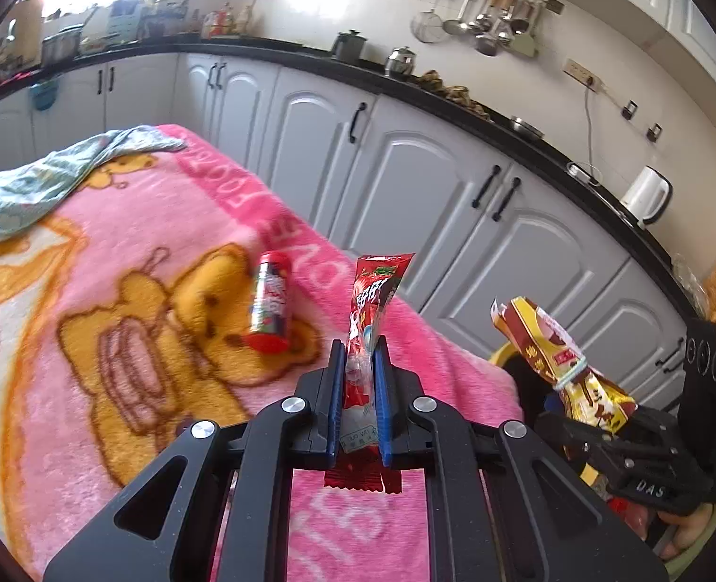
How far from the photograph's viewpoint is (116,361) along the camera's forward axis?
0.515 feet

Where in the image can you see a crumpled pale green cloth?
(57, 179)

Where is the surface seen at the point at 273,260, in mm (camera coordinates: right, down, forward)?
(-75, -26, 249)

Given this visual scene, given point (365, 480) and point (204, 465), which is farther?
point (365, 480)

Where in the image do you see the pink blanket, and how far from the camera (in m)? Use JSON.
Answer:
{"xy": [119, 245], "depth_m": 0.223}

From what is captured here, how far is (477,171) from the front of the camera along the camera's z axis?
0.630 metres

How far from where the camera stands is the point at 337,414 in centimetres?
8.1

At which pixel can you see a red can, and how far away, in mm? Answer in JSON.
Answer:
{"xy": [269, 306], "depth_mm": 213}

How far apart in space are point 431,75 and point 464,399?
111.4 cm

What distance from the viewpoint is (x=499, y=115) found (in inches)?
35.58

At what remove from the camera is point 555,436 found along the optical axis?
0.128m

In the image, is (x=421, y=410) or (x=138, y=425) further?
(x=138, y=425)

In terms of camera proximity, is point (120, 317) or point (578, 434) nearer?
point (578, 434)

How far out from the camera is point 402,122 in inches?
26.19

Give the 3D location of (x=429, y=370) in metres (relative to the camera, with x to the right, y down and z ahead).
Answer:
(0.062, 0.069, 0.242)

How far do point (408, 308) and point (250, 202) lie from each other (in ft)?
0.726

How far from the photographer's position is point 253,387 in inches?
7.54

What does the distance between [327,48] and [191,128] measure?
32.16 inches

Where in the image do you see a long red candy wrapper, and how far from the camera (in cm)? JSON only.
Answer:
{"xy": [372, 311], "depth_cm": 11.8}

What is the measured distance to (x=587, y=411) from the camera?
0.127 metres

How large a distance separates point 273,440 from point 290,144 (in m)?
1.005
